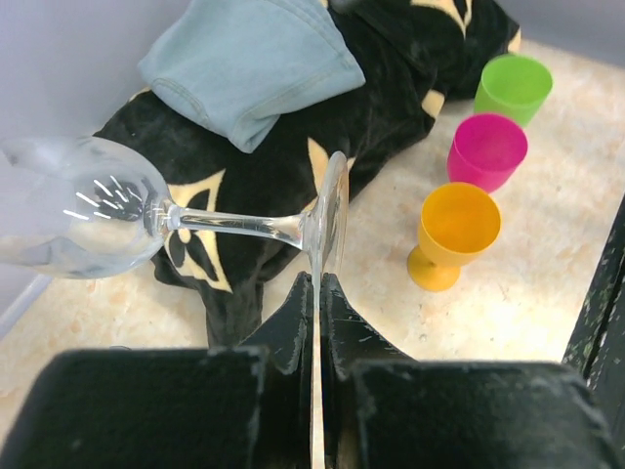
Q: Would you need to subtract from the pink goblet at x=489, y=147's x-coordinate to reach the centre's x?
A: Yes.
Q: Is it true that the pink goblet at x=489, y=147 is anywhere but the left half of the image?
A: Yes.
